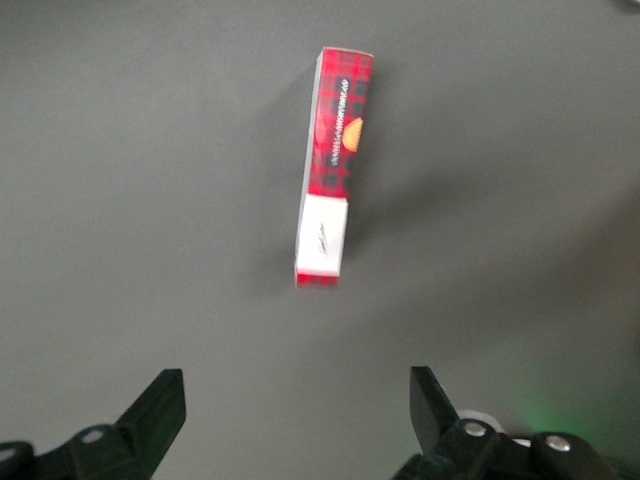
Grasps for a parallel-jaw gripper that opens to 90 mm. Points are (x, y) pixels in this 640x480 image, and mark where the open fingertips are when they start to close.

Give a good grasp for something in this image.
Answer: [[295, 170], [357, 177]]

